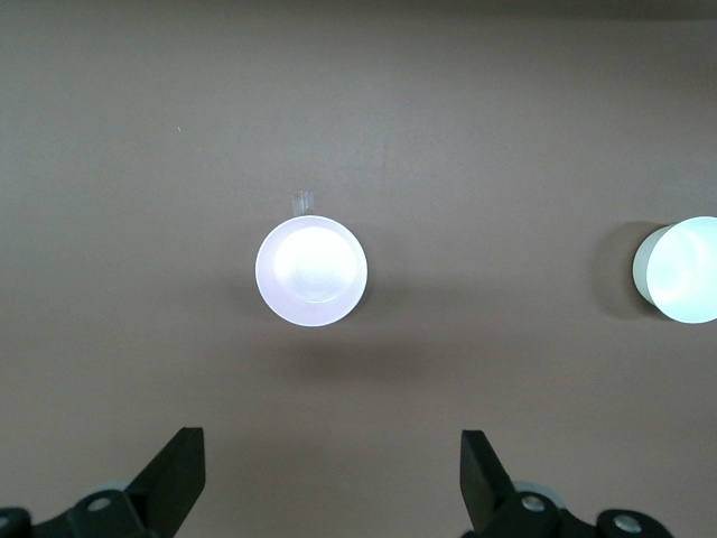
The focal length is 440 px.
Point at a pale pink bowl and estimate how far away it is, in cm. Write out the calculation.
Location: (312, 272)
Edge pixels: (261, 246), (362, 296)
Size in the image = sqrt((362 - 261)^2 + (296 - 246)^2) = 113 px
Actual size: about 12.3 cm
Depth = focal length * actual size / size in the image = 440 * 12.3 / 113 = 47.9 cm
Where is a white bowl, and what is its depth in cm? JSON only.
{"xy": [678, 286], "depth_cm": 51.5}
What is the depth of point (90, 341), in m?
0.51
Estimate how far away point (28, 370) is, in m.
0.51
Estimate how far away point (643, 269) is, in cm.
48.6
